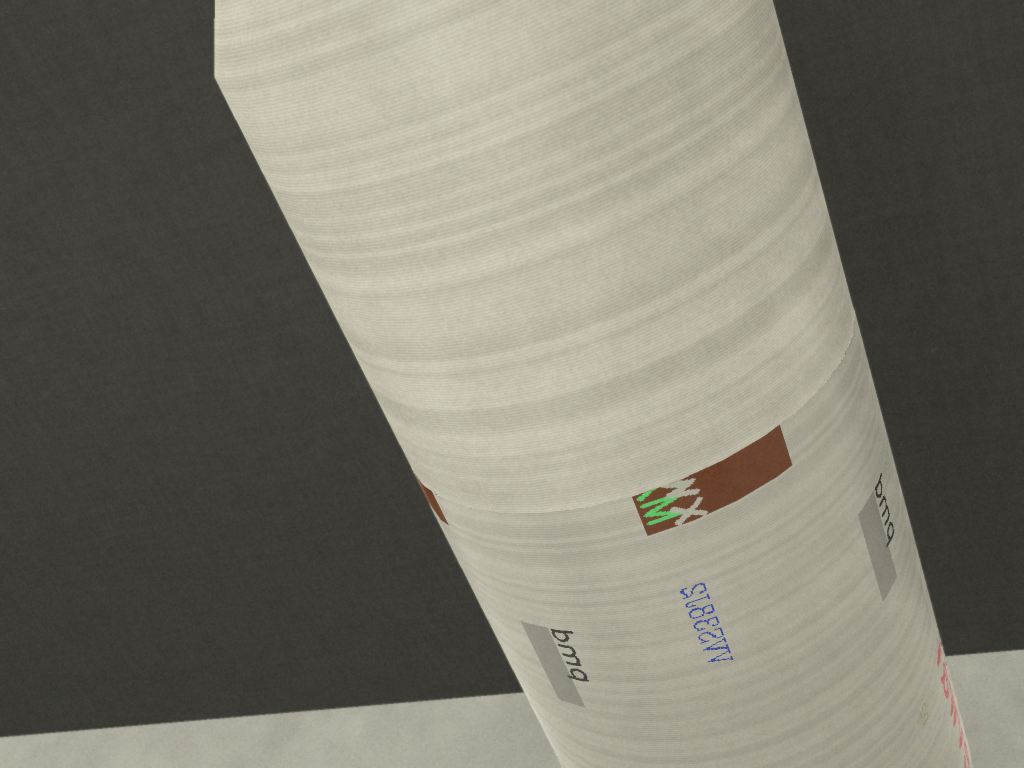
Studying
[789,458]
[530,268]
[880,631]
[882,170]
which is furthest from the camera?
[882,170]

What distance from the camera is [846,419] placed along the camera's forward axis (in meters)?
0.183

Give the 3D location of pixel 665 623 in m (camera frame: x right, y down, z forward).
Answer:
(0.026, 0.040, 0.182)

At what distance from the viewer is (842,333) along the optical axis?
18.2cm

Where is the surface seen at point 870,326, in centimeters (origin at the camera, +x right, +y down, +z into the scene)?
(13.8, -2.2, 42.1)

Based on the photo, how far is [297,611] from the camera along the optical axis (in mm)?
591

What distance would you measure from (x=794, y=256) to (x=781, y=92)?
2.5 centimetres

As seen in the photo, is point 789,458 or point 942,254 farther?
point 942,254

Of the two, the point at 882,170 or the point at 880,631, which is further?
the point at 882,170

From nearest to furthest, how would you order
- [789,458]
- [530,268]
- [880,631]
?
[530,268], [789,458], [880,631]

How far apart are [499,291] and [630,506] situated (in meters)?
0.041

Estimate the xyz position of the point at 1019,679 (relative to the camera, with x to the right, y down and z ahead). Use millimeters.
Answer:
(141, 82, 303)

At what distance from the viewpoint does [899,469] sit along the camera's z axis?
1.482ft

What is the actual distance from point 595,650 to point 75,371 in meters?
0.418

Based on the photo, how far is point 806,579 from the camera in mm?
183

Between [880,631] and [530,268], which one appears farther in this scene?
[880,631]

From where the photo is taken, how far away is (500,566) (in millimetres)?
190

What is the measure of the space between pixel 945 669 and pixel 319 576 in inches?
15.63

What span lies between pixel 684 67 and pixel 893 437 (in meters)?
0.331

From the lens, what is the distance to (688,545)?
175 mm

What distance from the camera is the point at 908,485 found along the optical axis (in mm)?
455

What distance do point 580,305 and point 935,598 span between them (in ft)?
1.271

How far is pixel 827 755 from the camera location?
7.82 inches
